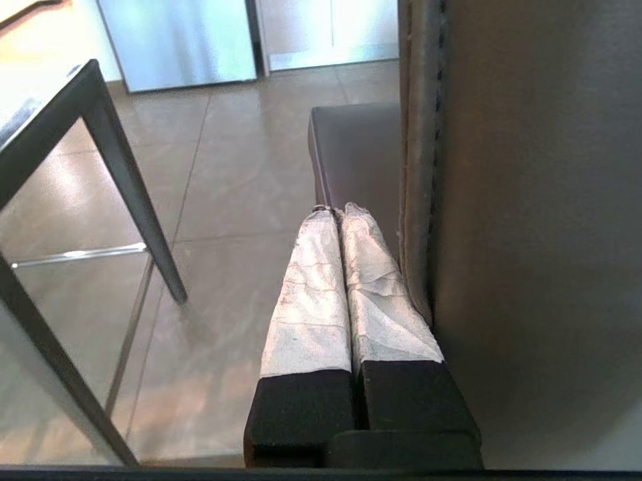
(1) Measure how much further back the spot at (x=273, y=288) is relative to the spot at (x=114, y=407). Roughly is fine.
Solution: Around 9 in deeper.
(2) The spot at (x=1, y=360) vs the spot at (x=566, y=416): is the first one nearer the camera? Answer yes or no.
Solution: No.
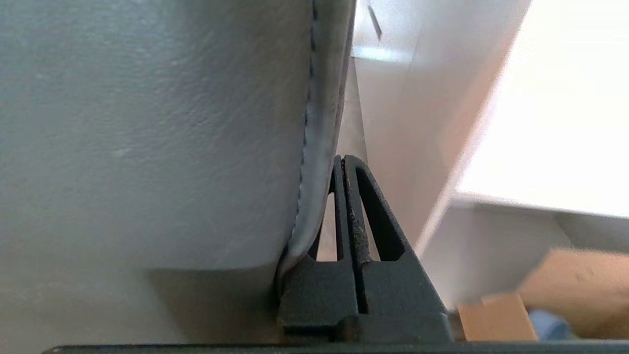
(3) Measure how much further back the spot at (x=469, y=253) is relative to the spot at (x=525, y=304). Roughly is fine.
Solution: Around 8 in deeper.
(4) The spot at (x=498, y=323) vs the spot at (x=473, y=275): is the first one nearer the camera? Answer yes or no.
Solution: Yes.
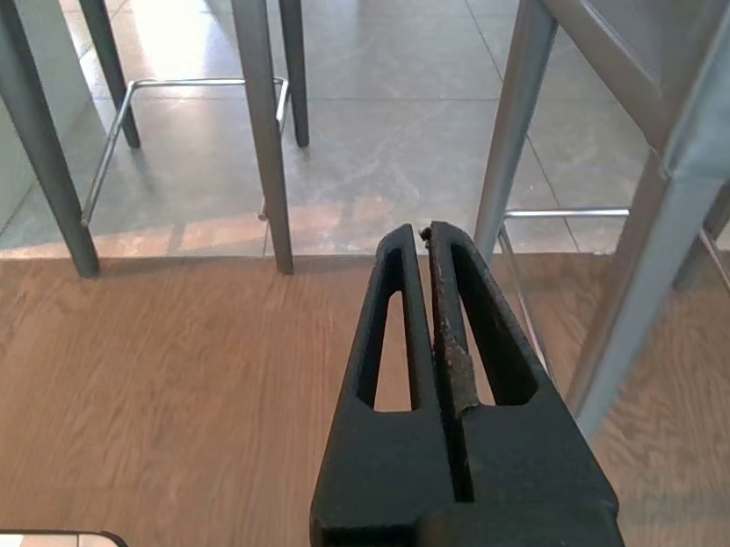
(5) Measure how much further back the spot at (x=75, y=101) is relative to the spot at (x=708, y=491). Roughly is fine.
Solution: Around 26 in deeper.
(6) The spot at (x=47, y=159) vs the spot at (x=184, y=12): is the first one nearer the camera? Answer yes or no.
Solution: Yes.
